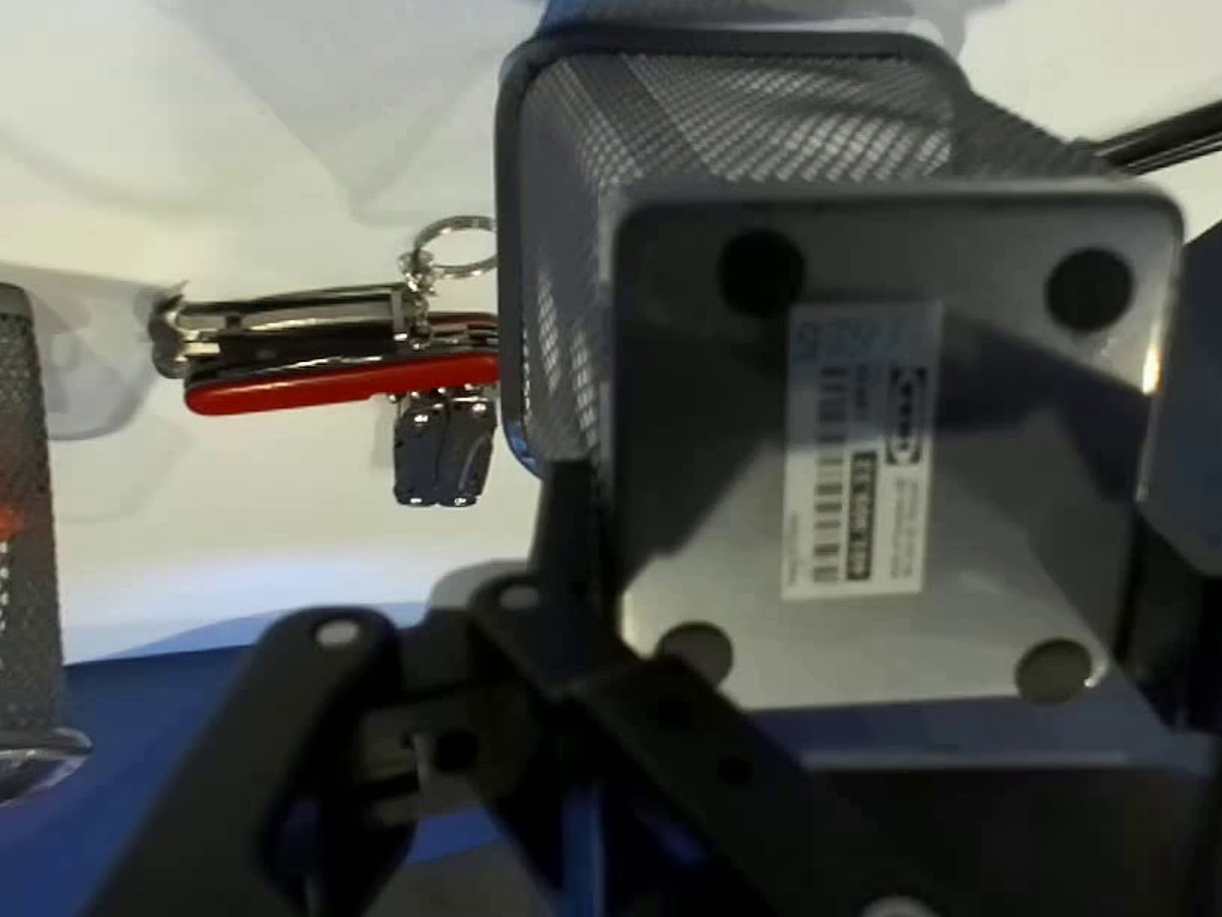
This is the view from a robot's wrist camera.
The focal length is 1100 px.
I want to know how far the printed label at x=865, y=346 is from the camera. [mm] About 127 millimeters.
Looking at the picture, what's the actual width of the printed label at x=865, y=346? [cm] About 1.8 centimeters.
